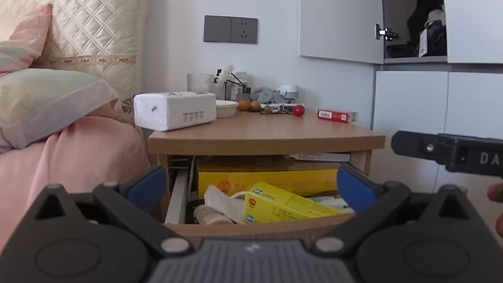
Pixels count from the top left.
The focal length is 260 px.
width of the white tissue pack at (174,109)? Measure in centimeters. Round it. Say it as you would aloud.

six centimetres

Say the depth of the white tissue pack at (174,109). Measure in centimeters. Round it. Say it as you would aloud.

forty-two centimetres

which is deeper the red ball at (298,109) or the large yellow box at (267,204)

the red ball

Camera distance of the red box at (326,114)? Measure in centimeters. Round it. Say it as you would aloud.

sixty-one centimetres

